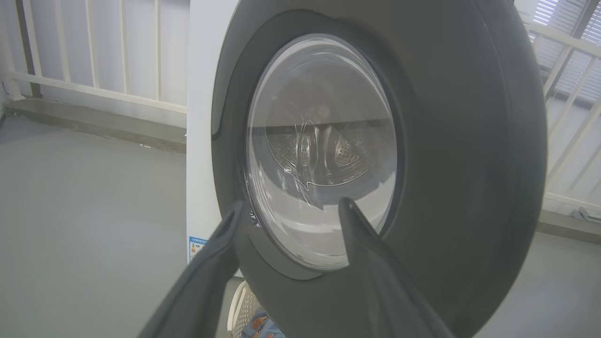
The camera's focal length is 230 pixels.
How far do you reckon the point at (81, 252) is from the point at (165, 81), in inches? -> Close to 40.7in.
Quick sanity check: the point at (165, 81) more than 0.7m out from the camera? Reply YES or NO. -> YES
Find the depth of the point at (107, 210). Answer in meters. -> The camera is 0.808m from the point at (107, 210).
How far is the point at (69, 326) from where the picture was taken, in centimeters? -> Estimated at 46.7cm.
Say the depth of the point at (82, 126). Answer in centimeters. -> Roughly 129.6cm from the viewpoint.
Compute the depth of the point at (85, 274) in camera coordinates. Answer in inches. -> 22.9in, roughly.
